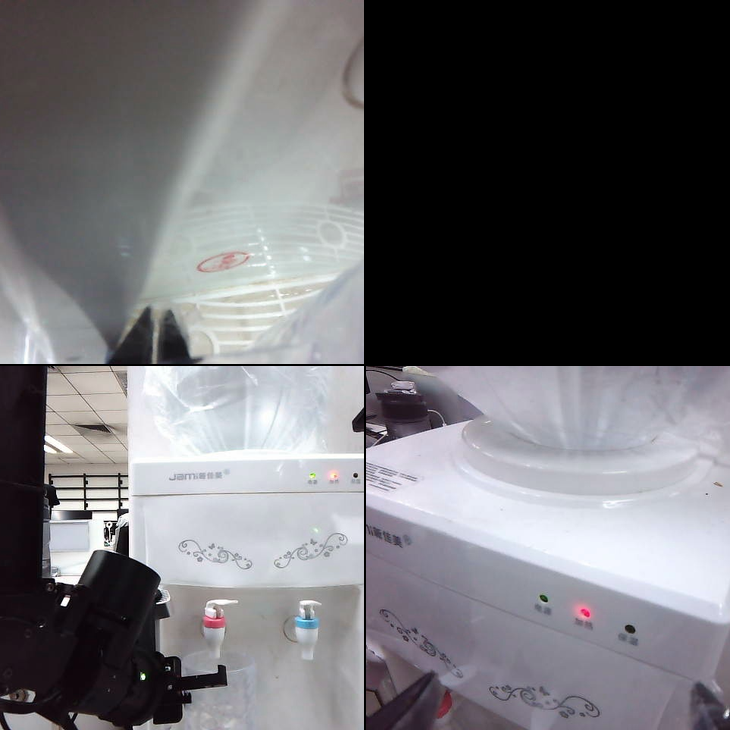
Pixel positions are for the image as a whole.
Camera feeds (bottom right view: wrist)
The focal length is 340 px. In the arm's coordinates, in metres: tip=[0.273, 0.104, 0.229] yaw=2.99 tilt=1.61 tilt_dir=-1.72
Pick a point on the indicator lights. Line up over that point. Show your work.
Indicator lights: pixel (583, 612)
Where the gripper would land: (564, 721)
Offset right in the image ≈ 0.003 m
Offset up in the image ≈ 0.069 m
Image right, in the arm's axes = (cos(yaw), sin(yaw)) = (cos(2.99), sin(2.99)) = (-0.989, 0.151)
Image up, in the arm's axes = (-sin(yaw), cos(yaw)) = (-0.151, -0.989)
Move = offset right × image right + offset up × image up = 0.003 × (-0.989, 0.151) + 0.069 × (-0.151, -0.989) = (-0.013, -0.068) m
New position = tip + move = (0.273, 0.104) + (-0.013, -0.068) = (0.260, 0.036) m
Distance to move = √((-0.013)² + (-0.068)²) = 0.069 m
Lined up already (within 0.02 m)? 0.069 ≥ 0.02, so no
